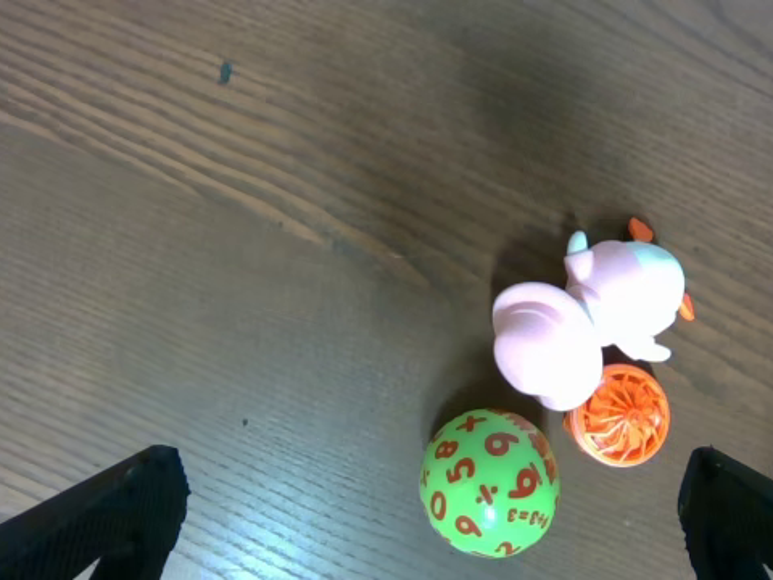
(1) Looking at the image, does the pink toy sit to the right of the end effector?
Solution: yes
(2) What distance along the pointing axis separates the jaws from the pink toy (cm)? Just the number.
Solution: 15.9
